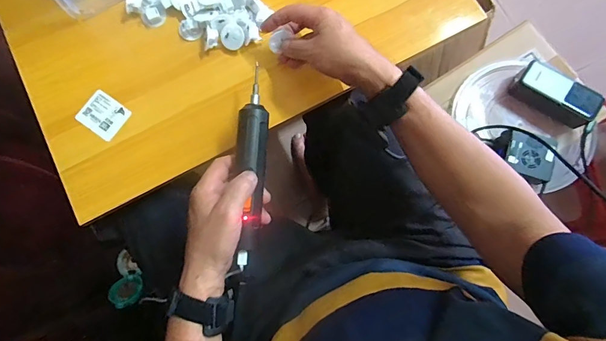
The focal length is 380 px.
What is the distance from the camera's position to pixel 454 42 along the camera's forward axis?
87.1 cm

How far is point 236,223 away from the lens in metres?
0.392

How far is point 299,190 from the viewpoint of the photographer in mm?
968

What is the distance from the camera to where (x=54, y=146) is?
478 millimetres

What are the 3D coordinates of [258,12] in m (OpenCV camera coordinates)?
(-0.059, -0.212, 0.496)

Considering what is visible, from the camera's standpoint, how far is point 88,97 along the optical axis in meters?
0.495

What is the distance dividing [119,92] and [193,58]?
109 millimetres

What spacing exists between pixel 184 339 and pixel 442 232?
0.338m

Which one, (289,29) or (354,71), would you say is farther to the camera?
(289,29)

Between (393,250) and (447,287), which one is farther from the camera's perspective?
(393,250)

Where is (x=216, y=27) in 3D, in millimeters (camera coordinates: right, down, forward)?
(-114, -190, 489)

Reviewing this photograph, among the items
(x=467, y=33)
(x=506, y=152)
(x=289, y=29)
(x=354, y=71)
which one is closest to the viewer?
(x=354, y=71)

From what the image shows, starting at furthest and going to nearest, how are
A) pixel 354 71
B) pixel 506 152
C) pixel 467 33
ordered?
pixel 467 33, pixel 506 152, pixel 354 71

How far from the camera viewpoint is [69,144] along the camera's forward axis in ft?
1.569

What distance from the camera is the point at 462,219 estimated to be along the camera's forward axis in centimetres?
40.9

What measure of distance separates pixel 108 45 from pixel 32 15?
4.52 inches

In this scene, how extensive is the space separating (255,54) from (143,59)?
0.154 m

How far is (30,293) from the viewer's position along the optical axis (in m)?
0.569

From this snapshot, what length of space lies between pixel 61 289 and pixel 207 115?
39.7cm

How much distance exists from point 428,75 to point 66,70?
2.505 ft

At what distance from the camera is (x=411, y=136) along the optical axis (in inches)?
16.11

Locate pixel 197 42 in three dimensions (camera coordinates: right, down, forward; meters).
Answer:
(-0.144, -0.175, 0.505)

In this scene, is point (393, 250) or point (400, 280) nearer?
point (400, 280)
